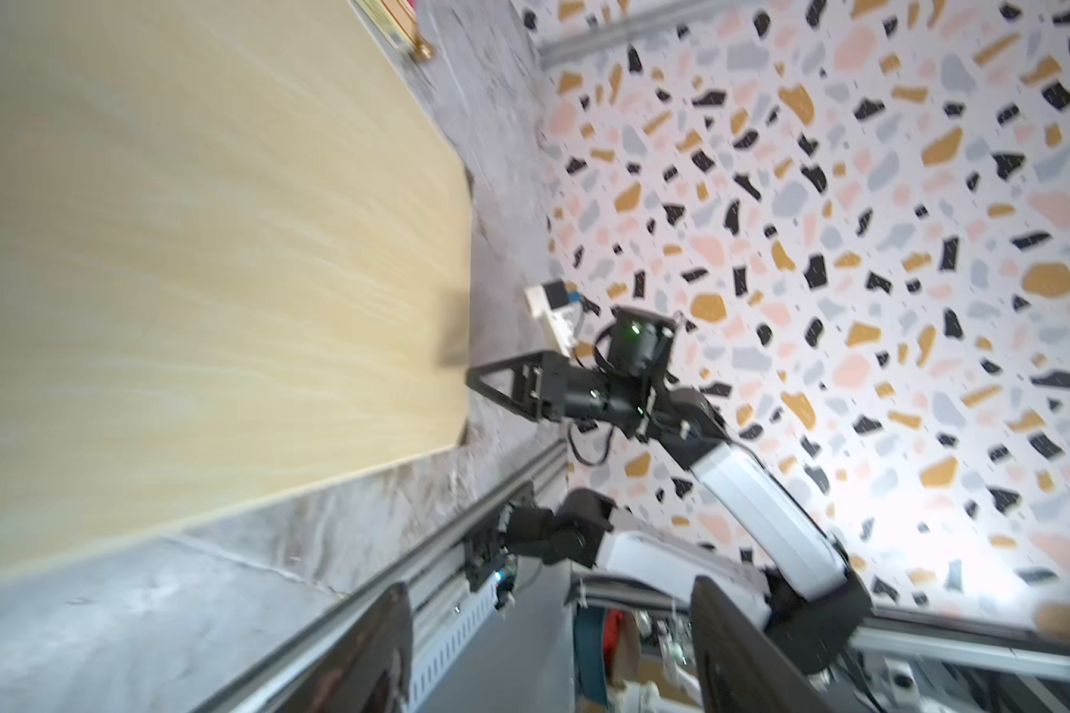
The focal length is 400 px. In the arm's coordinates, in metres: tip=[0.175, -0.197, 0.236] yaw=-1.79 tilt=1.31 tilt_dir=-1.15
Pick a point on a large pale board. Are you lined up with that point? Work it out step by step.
Large pale board: pixel (229, 197)
Where the gripper would land, going straight down: (44, 527)
Offset right in the image ≈ 0.051 m
Offset up in the image ≈ 0.162 m
Image right, in the arm's axes = (cos(yaw), sin(yaw)) = (cos(-1.79), sin(-1.79)) = (-0.217, -0.976)
Image up, in the arm's axes = (-sin(yaw), cos(yaw)) = (0.976, -0.217)
Move = offset right · image right + offset up · image up = 0.051 · (-0.217, -0.976) + 0.162 · (0.976, -0.217) = (0.147, -0.085) m
Goal = tip + move = (0.175, -0.197) + (0.147, -0.085) = (0.322, -0.282) m
Length of the move = √(0.147² + (-0.085)²) = 0.170 m
Lined up (within 0.02 m)? 0.170 ≥ 0.02, so no
